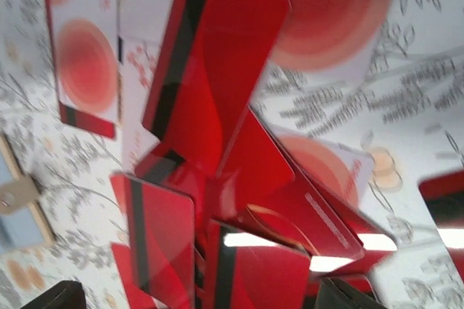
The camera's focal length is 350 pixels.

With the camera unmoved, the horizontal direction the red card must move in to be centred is right.
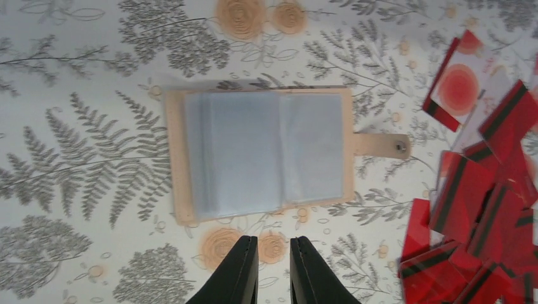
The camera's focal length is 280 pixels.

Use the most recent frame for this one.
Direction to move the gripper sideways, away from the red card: left.
